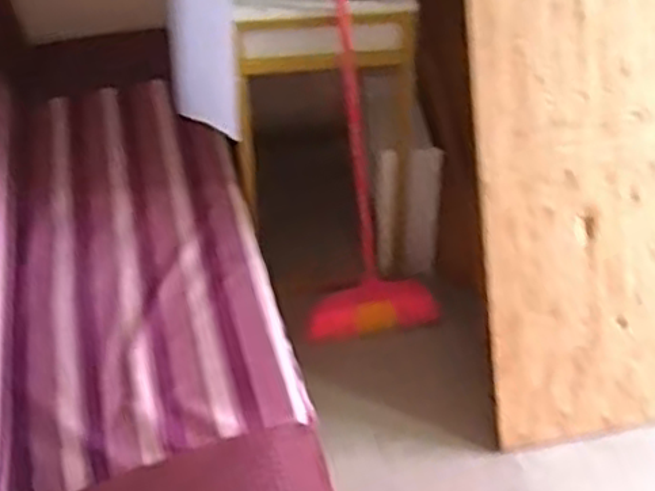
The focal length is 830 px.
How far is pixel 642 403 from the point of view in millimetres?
1862

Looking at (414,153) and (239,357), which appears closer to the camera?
(239,357)

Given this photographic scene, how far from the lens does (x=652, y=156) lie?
5.986ft

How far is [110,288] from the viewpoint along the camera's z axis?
5.679ft

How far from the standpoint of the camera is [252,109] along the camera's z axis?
6.248 ft

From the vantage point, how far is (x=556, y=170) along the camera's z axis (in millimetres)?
1751

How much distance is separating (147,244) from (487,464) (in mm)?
873

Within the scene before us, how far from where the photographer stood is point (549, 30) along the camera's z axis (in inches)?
67.11

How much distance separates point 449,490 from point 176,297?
0.696 meters

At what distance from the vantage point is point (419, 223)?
2.037 meters

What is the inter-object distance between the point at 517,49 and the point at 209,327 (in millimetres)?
842

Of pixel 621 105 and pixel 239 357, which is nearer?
pixel 239 357

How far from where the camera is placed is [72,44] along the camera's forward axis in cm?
246.5

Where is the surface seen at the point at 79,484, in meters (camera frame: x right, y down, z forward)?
(-0.425, 0.410, 1.442)

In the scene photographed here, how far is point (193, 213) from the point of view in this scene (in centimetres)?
189.3

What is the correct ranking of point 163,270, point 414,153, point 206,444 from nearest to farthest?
1. point 206,444
2. point 163,270
3. point 414,153

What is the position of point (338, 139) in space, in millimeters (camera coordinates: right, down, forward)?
(26, -247, 1928)

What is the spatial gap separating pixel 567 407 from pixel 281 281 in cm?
74.6

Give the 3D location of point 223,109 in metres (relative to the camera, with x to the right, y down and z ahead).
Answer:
(-0.223, -0.293, 1.791)

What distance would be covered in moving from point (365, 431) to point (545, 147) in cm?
73.6

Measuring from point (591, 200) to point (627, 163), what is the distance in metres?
0.122

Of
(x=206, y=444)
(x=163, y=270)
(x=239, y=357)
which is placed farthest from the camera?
(x=163, y=270)

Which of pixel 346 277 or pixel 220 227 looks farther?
pixel 346 277
